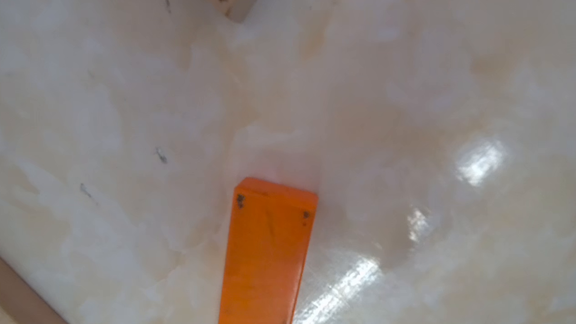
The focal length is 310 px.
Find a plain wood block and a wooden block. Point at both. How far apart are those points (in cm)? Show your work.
Plain wood block: at (4, 303), depth: about 13.5 cm
Wooden block: at (274, 211), depth: about 10.4 cm
Difference in the image plane: about 12.9 cm
Depth difference = 13.5 - 10.4 = 3.1 cm
Straight-line distance = sqrt(difference in the image plane^2 + depth difference^2) = sqrt(12.9^2 + 3.1^2) = 13.3 cm
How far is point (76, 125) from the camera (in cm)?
11.9
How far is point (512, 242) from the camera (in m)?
0.113
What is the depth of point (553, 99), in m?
0.098
